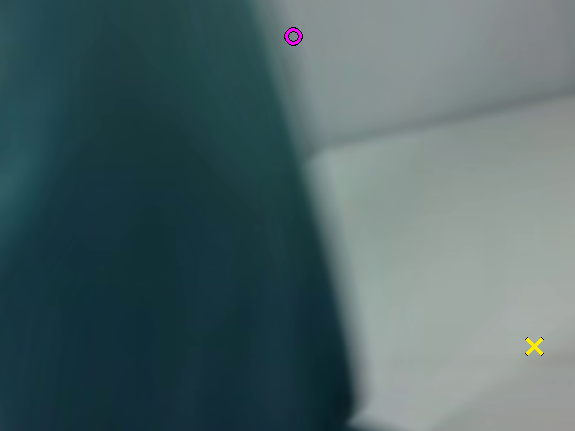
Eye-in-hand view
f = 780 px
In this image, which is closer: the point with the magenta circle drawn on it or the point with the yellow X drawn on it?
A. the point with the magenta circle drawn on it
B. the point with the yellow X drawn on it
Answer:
B.
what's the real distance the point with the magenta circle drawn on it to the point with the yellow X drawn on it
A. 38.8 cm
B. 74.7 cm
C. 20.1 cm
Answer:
B.
